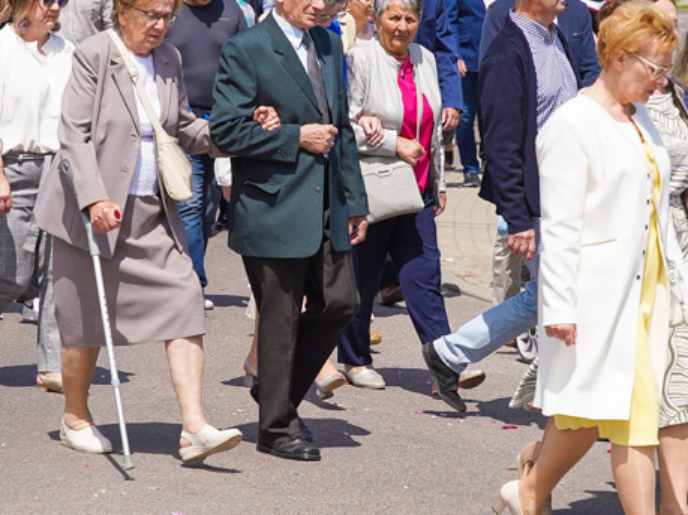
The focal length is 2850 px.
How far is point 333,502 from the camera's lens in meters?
10.4

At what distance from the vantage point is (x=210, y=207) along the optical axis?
17.8 meters

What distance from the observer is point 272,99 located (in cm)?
1136

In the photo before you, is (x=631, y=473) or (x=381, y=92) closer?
(x=631, y=473)

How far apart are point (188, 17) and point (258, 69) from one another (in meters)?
5.97

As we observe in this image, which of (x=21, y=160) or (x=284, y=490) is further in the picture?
(x=21, y=160)

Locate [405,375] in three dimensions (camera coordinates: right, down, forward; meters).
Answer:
(0.31, 0.60, 14.53)

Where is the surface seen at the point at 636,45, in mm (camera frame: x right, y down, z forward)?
(889, -645, 8677)

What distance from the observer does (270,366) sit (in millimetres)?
11450

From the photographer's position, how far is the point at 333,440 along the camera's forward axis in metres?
12.1

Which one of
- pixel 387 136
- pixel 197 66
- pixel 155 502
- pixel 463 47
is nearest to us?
pixel 155 502

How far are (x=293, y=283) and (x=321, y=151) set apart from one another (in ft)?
1.85

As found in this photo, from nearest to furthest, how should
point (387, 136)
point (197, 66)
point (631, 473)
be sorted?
point (631, 473) < point (387, 136) < point (197, 66)

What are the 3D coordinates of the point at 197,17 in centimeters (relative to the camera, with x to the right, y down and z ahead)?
(-89, -146, 1733)

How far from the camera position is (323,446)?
1193cm

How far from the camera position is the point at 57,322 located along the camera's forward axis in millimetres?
11994

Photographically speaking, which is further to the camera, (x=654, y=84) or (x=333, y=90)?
(x=333, y=90)

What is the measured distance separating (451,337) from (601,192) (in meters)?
3.81

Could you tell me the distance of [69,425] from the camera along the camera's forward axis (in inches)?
460

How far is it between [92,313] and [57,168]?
597mm

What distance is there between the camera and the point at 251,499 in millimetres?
10408

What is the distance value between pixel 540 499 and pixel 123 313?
2575mm

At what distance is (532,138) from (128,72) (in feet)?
6.45
